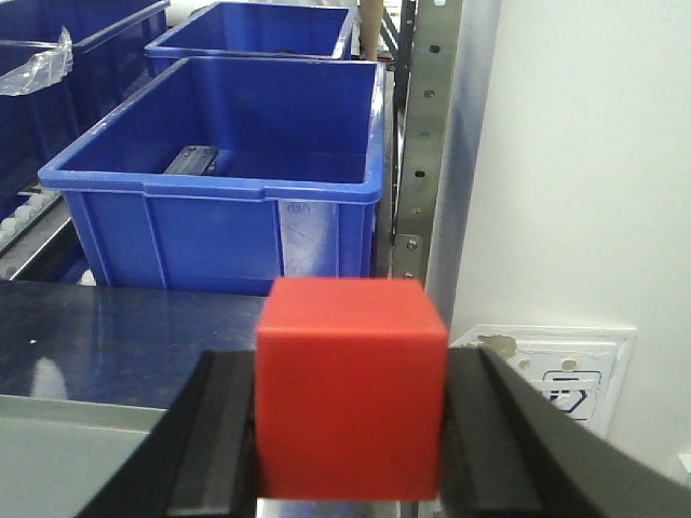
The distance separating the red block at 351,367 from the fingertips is 3.3 cm.
